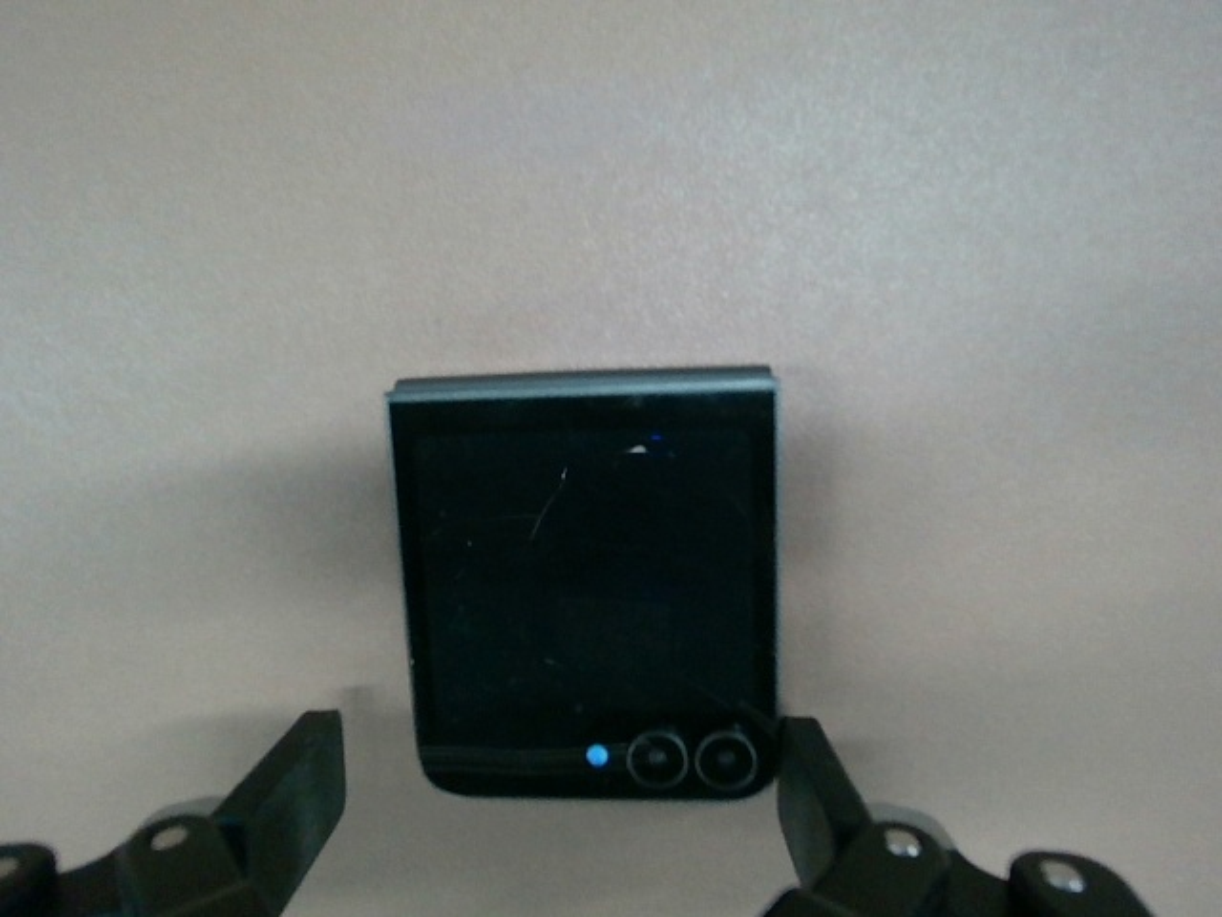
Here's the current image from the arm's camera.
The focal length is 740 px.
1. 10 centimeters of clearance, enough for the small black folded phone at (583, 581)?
yep
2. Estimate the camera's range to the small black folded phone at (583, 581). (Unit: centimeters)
about 14.1 centimeters
